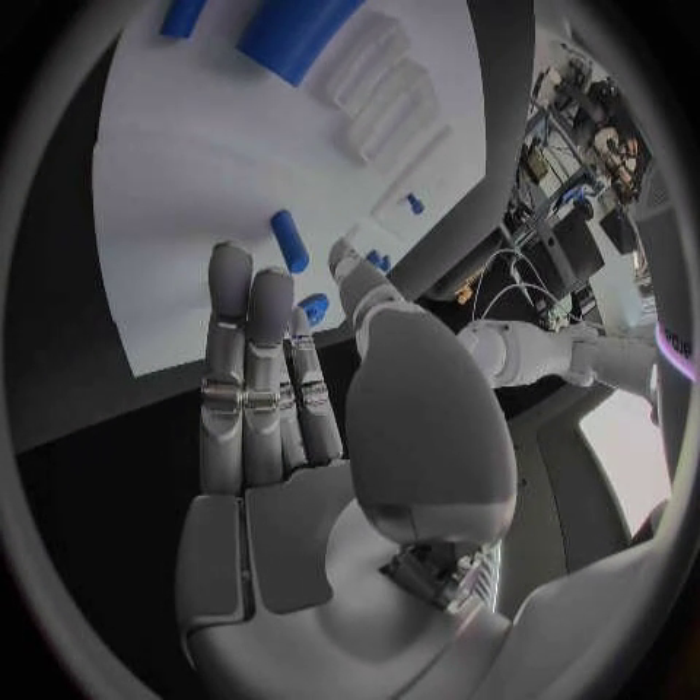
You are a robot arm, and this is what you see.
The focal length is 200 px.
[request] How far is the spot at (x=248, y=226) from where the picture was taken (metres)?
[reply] 0.128 m
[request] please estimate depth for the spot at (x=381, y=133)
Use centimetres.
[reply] 11.5 cm
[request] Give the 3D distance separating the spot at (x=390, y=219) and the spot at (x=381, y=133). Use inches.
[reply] 4.0 in
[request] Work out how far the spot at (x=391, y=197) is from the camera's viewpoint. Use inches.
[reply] 7.0 in
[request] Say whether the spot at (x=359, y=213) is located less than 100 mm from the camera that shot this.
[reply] no
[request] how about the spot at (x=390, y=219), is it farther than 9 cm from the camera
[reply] yes
